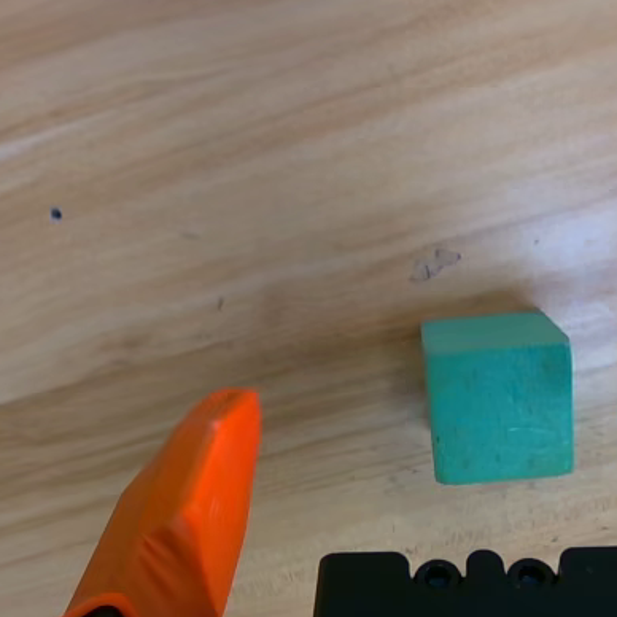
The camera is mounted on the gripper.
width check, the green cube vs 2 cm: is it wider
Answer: Yes
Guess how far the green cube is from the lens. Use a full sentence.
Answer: The green cube has a depth from the camera of 17.3 cm.
